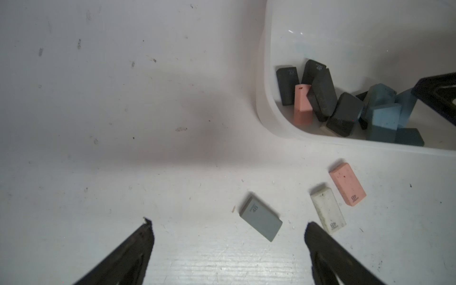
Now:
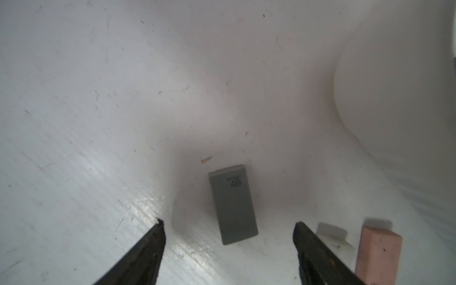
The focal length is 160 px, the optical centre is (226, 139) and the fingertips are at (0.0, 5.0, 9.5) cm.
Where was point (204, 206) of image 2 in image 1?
[248, 232]
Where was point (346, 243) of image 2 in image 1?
[326, 188]
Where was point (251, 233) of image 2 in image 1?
[279, 224]
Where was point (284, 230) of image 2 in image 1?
[294, 208]
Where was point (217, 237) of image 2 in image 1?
[265, 240]
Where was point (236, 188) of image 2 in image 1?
[257, 210]
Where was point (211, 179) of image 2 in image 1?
[243, 217]
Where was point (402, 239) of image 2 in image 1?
[348, 164]
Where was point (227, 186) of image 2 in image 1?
[252, 213]
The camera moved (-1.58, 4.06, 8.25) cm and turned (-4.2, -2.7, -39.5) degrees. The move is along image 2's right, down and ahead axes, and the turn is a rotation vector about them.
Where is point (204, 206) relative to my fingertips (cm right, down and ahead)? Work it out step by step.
In image 1: (248, 232)
Lens distortion: small
Corrected for the turn = (248, 232) rotated by (4.2, 2.7, 39.5) degrees = (196, 213)
Shift in x = 196 - 204 = -8 px, too small to triangulate
Depth by eye: about 11.0 cm
Right of the camera: about -1.6 cm
Down from the camera: about 4.3 cm
Offset = (right, down, depth) - fingertips = (-1.6, 4.3, 11.0) - (0.0, 5.0, 9.5) = (-1.6, -0.7, 1.5) cm
Would the fingertips close on that exact spot? no
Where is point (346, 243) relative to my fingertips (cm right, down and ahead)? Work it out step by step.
In image 1: (326, 188)
Lens distortion: small
Corrected for the turn = (326, 188) rotated by (4.2, 2.7, 39.5) degrees = (282, 231)
Shift in x = 282 - 346 = -64 px
Pixels from centre = 282 - 226 = 56 px
Depth = (focal length * move right - pixels from centre * move ahead) / shift = (160 * (-1.58) - 56 * 8.25) / (-64) = (-252.8 - 462) / (-64) = -714.8 / (-64) = 11.2 cm
Right of the camera: about 8.4 cm
Down from the camera: about 6.9 cm
Offset = (right, down, depth) - fingertips = (8.4, 6.9, 11.2) - (0.0, 5.0, 9.5) = (8.4, 1.9, 1.7) cm
Would the fingertips close on that exact spot? no
